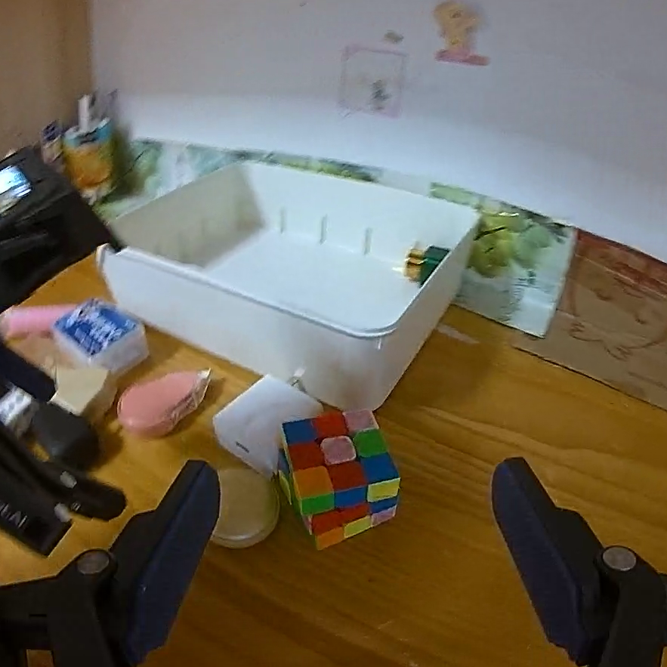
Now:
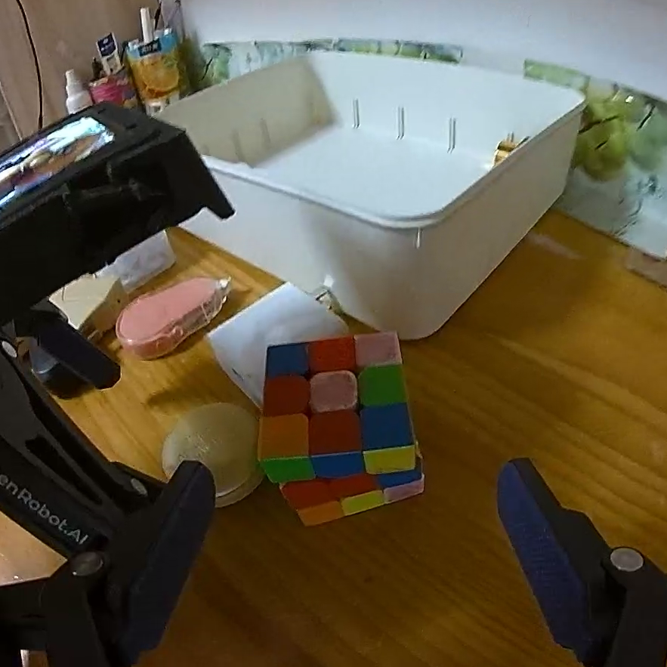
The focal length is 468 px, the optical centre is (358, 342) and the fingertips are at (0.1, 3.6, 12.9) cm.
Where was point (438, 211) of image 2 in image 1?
[394, 323]
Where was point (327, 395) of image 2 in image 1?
[334, 453]
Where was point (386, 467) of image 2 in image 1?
[380, 496]
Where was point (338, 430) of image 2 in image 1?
[348, 474]
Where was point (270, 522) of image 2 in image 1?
[288, 551]
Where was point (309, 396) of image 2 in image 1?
[322, 454]
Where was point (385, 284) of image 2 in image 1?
[349, 375]
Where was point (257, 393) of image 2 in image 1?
[264, 460]
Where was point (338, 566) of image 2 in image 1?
[346, 574]
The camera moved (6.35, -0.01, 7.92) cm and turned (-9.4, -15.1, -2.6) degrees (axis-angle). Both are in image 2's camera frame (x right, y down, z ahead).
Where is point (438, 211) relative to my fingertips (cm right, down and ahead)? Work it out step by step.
Match in image 1: (394, 323)
Lens distortion: small
With the camera's turn undone = (394, 323) rotated by (9.4, 15.1, 2.6) degrees = (529, 246)
Parallax in x = 529 - 438 = 91 px
Pixels from centre = 529 - 358 = 171 px
Depth = (focal length * move right - pixels from centre * move ahead) / parallax = (468 * 6.35 - 171 * 7.92) / 91 = (2971.8 - 1354.32) / 91 = 1617.48 / 91 = 17.8 cm
Right of the camera ≈ 3.2 cm
Down from the camera ≈ -5.2 cm
From the fingertips = (right, down, depth) - fingertips = (3.2, -5.2, 17.8) - (0.1, 3.6, 12.9) = (3.1, -8.8, 4.9) cm
Would closing now pinch that exact spot? no
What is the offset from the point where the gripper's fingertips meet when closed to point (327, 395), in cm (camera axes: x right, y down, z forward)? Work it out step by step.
Match in image 1: (334, 453)
Lens distortion: small
With the camera's turn undone = (334, 453) rotated by (9.4, 15.1, 2.6) degrees = (455, 377)
Parallax in x = 455 - 327 = 128 px
Pixels from centre = 455 - 358 = 97 px
Depth = (focal length * move right - pixels from centre * move ahead) / parallax = (468 * 6.35 - 97 * 7.92) / 128 = (2971.8 - 768.24) / 128 = 2203.56 / 128 = 17.2 cm
Right of the camera = (x - centre x) * depth / focal length = (327 - 358) * 17.2 / 468 = -1.1 cm
Down from the camera = (y - centre y) * depth / focal length = (395 - 342) * 17.2 / 468 = 1.9 cm
From the fingertips = (right, down, depth) - fingertips = (-1.1, 1.9, 17.2) - (0.1, 3.6, 12.9) = (-1.2, -1.7, 4.3) cm
Would closing now pinch that exact spot? no
